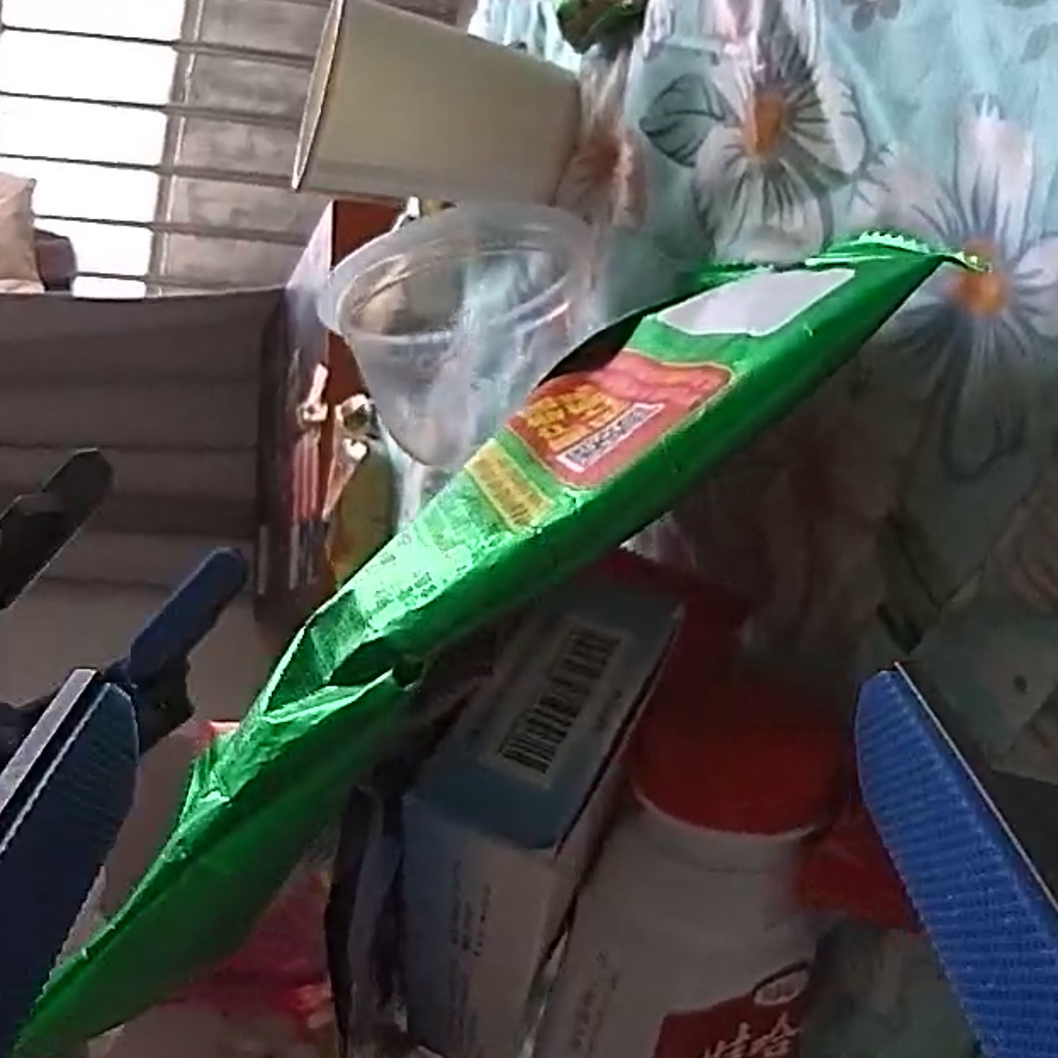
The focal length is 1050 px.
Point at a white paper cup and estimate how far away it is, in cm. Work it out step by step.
Location: (418, 106)
Endpoints: (421, 194), (463, 33)
Size in pixels = sqrt((463 - 421)^2 + (194 - 33)^2) = 166 px
True size: about 5.5 cm
Depth = focal length * true size / size in pixels = 1050 * 5.5 / 166 = 34.8 cm
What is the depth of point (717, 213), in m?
0.24
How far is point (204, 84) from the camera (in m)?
2.24
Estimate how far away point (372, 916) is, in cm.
19.5
